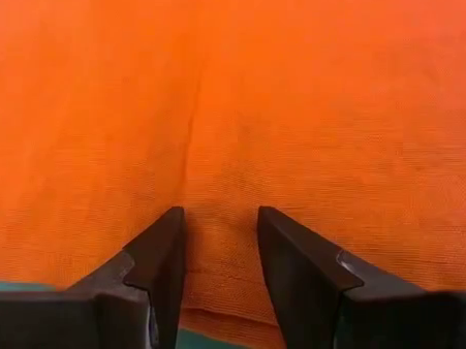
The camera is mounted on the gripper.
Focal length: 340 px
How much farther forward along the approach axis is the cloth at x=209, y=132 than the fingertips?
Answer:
1.0 inches
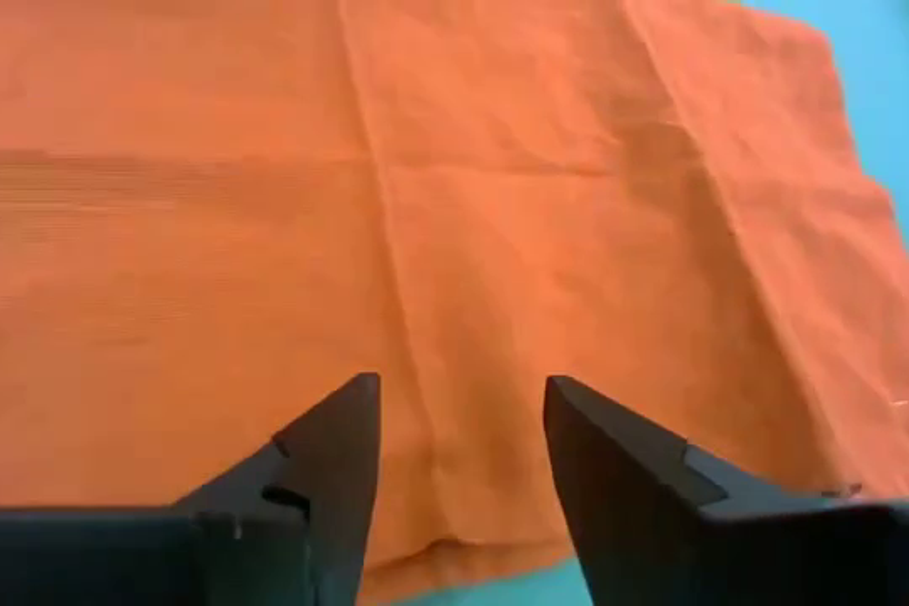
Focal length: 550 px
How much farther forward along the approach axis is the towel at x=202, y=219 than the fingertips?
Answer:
2.1 inches
